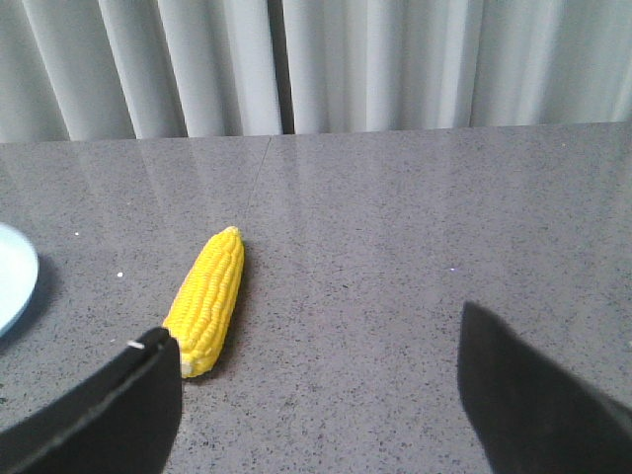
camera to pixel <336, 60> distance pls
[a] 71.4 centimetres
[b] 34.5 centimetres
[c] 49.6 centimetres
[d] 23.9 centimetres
a

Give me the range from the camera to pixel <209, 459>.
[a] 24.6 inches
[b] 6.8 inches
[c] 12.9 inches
c

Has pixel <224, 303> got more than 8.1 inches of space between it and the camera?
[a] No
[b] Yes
b

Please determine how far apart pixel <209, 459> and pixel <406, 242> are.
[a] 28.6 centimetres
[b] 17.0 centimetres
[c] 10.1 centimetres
a

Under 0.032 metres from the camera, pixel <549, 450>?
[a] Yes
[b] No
b

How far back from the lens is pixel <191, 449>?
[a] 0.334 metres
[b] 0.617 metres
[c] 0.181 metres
a

